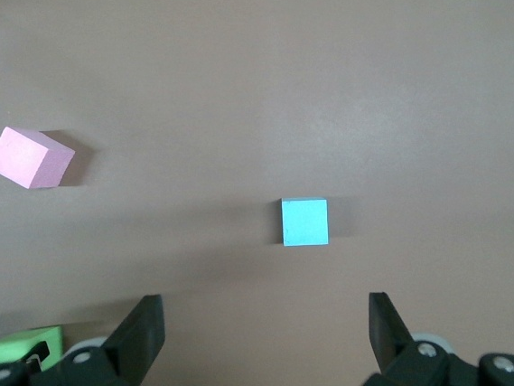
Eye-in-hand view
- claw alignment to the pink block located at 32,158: Left: 32.4 centimeters and up: 4.1 centimeters.
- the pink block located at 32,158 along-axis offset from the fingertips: 30.1 centimeters.
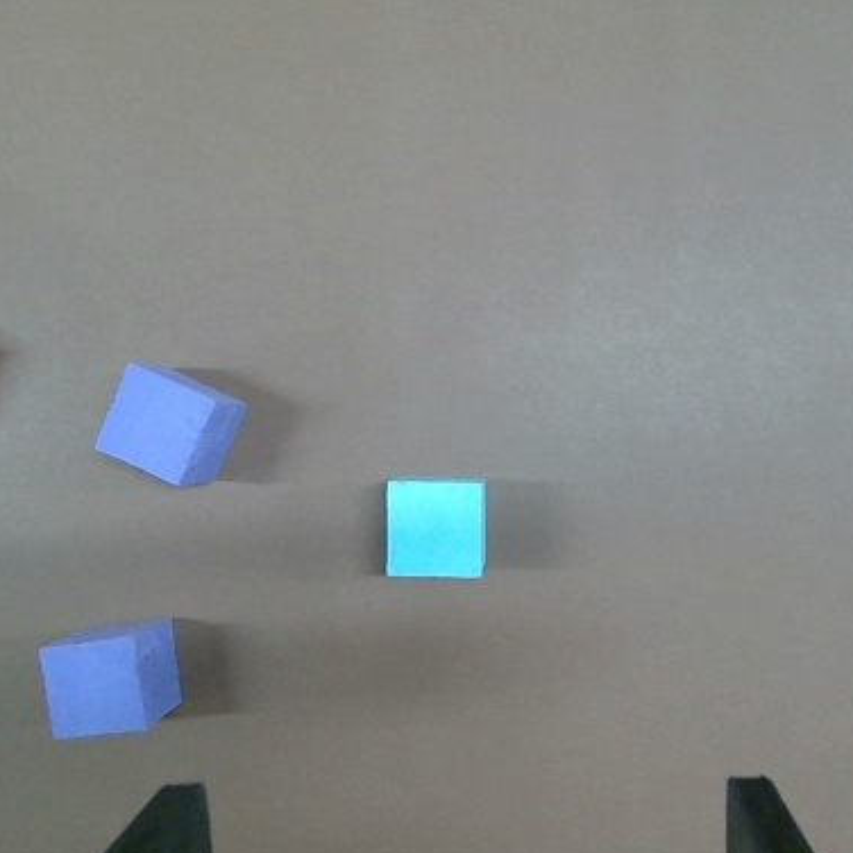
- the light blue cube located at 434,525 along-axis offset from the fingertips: 37.5 centimeters.
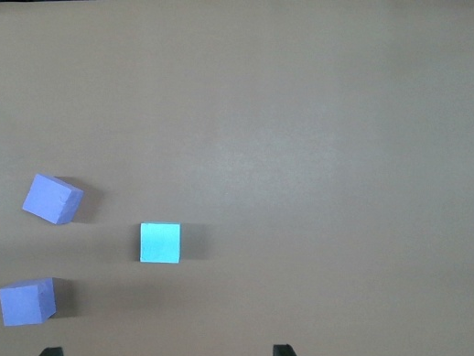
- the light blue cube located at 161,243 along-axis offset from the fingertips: 37.2 centimeters.
